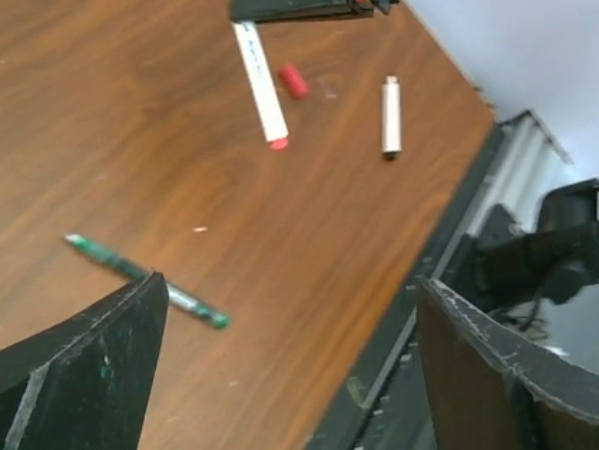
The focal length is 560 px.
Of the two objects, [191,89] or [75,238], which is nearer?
[75,238]

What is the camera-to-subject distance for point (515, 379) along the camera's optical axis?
0.082m

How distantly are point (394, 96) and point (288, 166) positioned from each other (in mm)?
178

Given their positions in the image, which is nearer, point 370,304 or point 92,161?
point 92,161

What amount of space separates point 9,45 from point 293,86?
0.764 ft

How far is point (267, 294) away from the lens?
1.403 ft

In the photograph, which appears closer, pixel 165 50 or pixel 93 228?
pixel 93 228

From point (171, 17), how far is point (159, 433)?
0.322 m

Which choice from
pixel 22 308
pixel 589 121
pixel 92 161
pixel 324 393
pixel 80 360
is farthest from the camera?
pixel 589 121

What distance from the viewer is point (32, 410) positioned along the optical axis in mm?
83

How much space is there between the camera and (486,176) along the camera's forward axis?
0.650 meters

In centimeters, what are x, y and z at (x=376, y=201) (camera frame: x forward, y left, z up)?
(53.0, -7.3, 2.3)

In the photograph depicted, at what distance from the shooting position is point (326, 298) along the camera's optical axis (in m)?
0.457

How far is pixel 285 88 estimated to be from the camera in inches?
20.14

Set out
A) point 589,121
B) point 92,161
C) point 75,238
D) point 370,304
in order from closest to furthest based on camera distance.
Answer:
1. point 75,238
2. point 92,161
3. point 370,304
4. point 589,121

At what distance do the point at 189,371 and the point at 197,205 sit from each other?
0.119m

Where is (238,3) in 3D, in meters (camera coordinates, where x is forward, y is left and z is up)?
(0.342, 0.038, 0.138)

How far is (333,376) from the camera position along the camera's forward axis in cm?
43.6

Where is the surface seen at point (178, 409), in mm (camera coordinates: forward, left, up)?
(363, 77, -117)

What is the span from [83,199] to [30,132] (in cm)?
5.5

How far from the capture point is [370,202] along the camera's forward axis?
1.718 feet

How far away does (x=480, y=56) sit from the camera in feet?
2.425

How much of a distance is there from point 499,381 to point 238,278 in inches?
13.58
